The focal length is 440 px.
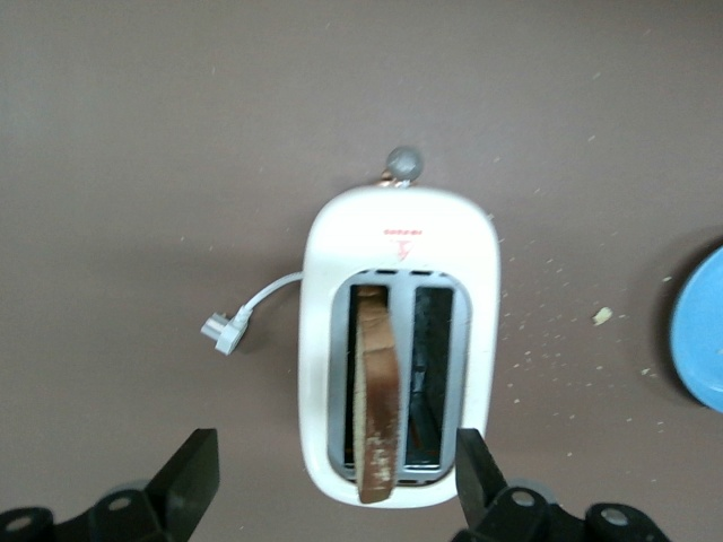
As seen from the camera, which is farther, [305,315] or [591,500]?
[591,500]

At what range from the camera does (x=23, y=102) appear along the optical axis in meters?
0.398

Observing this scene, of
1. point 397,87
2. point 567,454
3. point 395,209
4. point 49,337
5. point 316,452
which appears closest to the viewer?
point 395,209

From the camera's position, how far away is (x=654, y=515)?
49.0 centimetres

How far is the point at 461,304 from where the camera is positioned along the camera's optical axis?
277mm

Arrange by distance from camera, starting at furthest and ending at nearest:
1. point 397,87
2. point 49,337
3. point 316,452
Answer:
1. point 49,337
2. point 397,87
3. point 316,452

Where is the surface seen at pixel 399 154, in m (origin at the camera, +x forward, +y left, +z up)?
(0.291, -0.023, 0.081)

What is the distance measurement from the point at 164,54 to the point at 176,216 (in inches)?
5.74

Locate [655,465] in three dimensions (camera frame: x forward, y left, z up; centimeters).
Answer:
(47.9, -32.1, -21.0)

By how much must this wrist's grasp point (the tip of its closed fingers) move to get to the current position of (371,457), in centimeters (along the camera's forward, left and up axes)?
(6.1, -1.3, -3.2)

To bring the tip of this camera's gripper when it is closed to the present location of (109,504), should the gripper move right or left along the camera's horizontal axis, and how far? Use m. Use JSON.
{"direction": "left", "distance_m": 0.051}

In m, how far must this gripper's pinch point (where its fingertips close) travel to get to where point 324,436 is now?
0.132

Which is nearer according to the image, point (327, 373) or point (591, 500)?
point (327, 373)

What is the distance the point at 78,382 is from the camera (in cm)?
44.6

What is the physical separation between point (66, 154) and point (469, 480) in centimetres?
45.2

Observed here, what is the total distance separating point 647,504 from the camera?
19.17 inches

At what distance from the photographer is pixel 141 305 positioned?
0.433 meters

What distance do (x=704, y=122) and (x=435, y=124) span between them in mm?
260

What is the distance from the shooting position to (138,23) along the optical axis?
0.389 m

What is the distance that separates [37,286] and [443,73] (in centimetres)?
44.3

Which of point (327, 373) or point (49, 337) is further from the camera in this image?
point (49, 337)

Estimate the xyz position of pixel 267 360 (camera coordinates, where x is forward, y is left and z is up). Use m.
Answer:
(0.446, 0.100, -0.087)

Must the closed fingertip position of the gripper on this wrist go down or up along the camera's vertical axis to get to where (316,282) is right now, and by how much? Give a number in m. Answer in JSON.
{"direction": "up", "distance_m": 0.058}

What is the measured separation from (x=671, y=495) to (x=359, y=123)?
0.526m

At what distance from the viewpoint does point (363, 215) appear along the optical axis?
263mm

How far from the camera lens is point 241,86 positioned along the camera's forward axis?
401 millimetres

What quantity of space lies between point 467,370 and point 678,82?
35.9 cm
